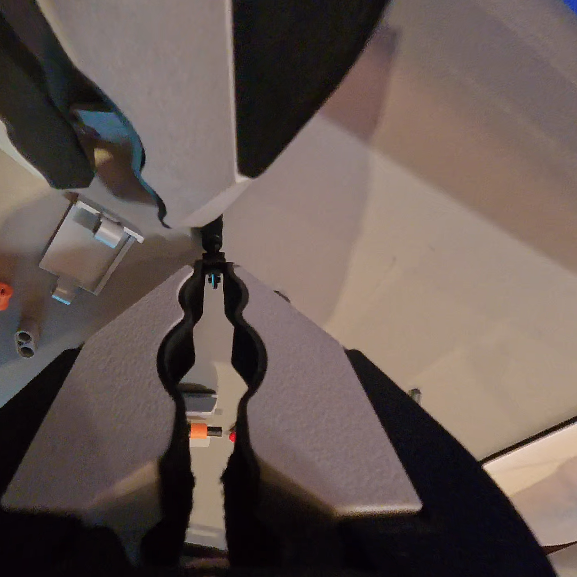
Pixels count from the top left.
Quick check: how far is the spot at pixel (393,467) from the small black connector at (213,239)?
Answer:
About 9.7 cm.
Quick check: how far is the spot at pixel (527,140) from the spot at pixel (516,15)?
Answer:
About 4.0 cm.
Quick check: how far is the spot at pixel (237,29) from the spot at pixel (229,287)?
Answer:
About 8.2 cm.
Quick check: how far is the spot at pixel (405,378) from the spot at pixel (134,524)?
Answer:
About 18.3 cm.
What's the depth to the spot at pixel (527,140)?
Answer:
Somewhere near 16.4 cm.
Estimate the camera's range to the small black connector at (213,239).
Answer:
The camera is 14.7 cm from the small black connector at (213,239).
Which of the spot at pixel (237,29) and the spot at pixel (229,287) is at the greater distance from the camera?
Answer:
The farther one is the spot at pixel (229,287).
